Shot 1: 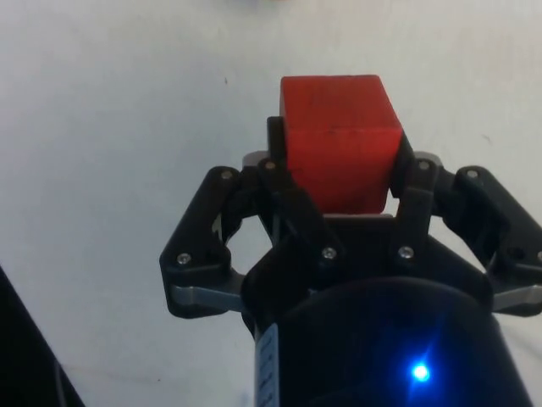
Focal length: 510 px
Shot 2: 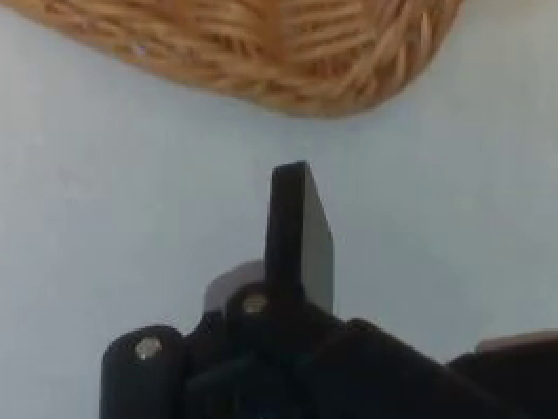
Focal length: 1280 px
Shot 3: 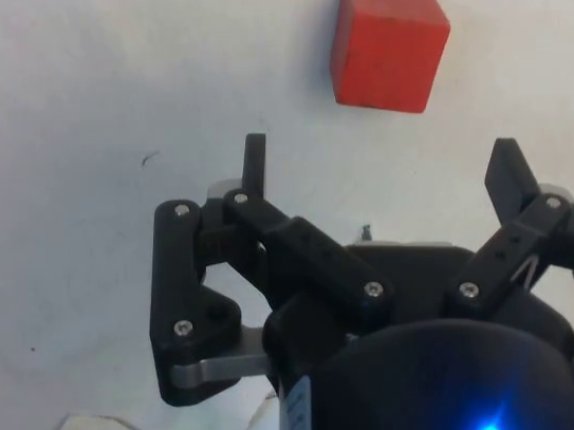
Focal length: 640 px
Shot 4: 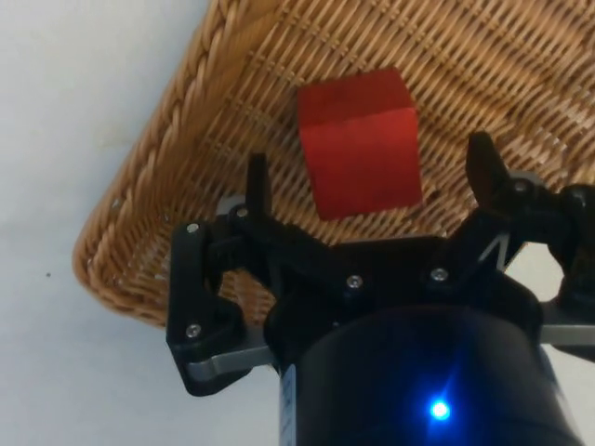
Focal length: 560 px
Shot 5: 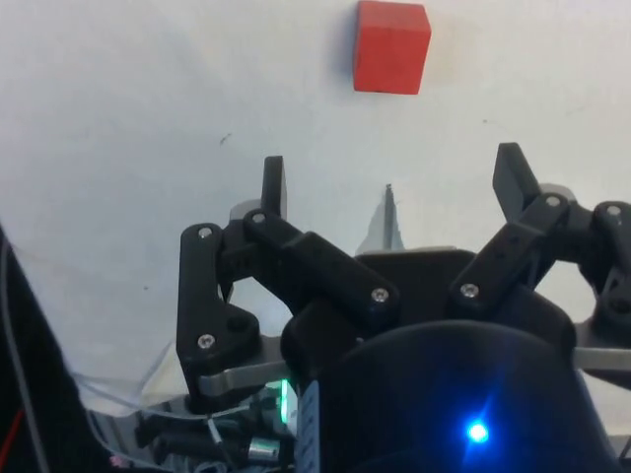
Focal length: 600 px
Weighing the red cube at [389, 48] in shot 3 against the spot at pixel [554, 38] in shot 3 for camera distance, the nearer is the red cube at [389, 48] in shot 3.
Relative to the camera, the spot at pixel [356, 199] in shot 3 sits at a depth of 442 millimeters.
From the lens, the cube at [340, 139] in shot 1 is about 187 millimeters away.
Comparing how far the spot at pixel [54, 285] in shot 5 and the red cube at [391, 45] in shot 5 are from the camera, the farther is the spot at pixel [54, 285] in shot 5.
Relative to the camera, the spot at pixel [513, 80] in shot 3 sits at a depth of 393 millimeters.
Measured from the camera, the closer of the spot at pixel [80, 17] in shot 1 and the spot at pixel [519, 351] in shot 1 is the spot at pixel [80, 17] in shot 1.
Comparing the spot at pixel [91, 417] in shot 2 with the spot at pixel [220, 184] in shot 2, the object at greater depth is the spot at pixel [91, 417] in shot 2.
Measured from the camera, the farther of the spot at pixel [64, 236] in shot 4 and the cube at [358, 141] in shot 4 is the spot at pixel [64, 236] in shot 4.
